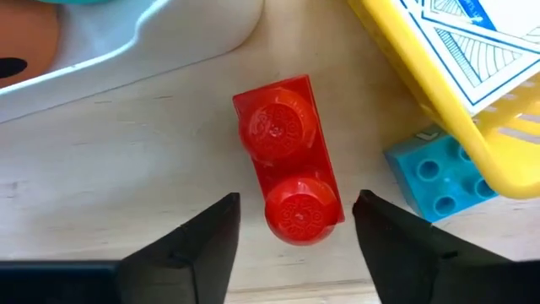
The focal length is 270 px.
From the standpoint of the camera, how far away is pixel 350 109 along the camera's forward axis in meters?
0.123

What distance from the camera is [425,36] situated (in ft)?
0.255

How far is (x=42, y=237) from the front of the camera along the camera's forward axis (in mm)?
154

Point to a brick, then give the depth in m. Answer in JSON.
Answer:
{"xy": [287, 172], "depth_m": 0.103}

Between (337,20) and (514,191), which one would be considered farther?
(337,20)

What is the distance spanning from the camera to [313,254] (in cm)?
14.1

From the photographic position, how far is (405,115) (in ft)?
0.398

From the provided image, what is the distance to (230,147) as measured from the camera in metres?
0.132

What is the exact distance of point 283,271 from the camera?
14.4 cm

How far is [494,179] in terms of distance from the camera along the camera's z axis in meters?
0.069

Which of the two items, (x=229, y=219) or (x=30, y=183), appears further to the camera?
(x=30, y=183)

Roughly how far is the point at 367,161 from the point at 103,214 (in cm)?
14.1

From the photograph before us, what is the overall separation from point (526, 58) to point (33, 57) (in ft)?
0.611

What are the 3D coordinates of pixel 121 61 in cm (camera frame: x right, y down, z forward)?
(-6.5, -4.0, 11.7)

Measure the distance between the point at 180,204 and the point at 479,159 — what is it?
12.7 centimetres

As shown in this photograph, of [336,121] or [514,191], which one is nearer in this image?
[514,191]

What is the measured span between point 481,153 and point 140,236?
154 mm

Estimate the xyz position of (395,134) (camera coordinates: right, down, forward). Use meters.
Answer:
(0.056, -0.009, 0.124)
